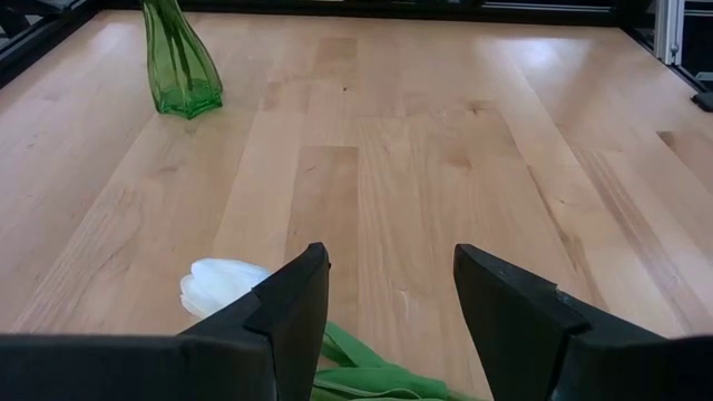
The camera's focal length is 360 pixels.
Measured from the camera, the surface at column 682, row 197 sits behind the surface at column 254, row 324 by 220 millimeters.
Measured from the camera, the surface at column 111, row 72 sits behind the surface at column 340, row 375 by 206 millimeters.
Measured from the camera, the surface at column 359, row 155 sits behind the surface at column 580, row 243 by 55 millimeters.
From the lens, the surface at column 583, row 373 is about 54 millimeters away.
